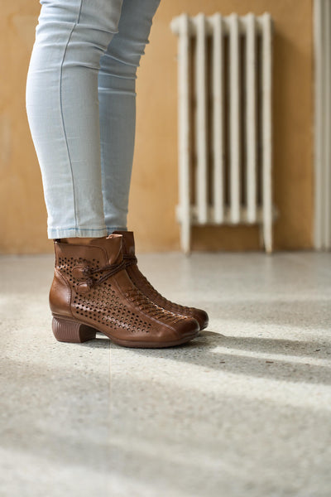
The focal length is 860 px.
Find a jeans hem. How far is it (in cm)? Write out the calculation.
Pixel: (76, 233)
Edges: (47, 233), (106, 232)
Size in the image = √((106 - 47)² + (233 - 232)²) = 59 px
Real size ≈ 9.7 cm
Distance = focal length × real size / size in the image = 860 × 9.7 / 59 = 141.4 cm
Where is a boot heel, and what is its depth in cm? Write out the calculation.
Pixel: (71, 330)
Edges: (52, 326), (94, 335)
Size in the image = √((94 - 52)² + (335 - 326)²) = 43 px
Real size ≈ 7.3 cm
Distance = focal length × real size / size in the image = 860 × 7.3 / 43 = 146.0 cm
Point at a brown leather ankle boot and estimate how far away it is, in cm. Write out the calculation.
Pixel: (107, 299)
Edges: (55, 267), (179, 344)
Size in the image = √((179 - 55)² + (344 - 267)²) = 146 px
Real size ≈ 24.3 cm
Distance = focal length × real size / size in the image = 860 × 24.3 / 146 = 143.1 cm
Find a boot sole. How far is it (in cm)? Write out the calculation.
Pixel: (90, 332)
Edges: (52, 329), (194, 337)
Size in the image = √((194 - 52)² + (337 - 329)²) = 142 px
Real size ≈ 24.2 cm
Distance = focal length × real size / size in the image = 860 × 24.2 / 142 = 146.6 cm
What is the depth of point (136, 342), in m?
1.40
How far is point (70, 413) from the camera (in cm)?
111.6
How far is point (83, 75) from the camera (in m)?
1.40
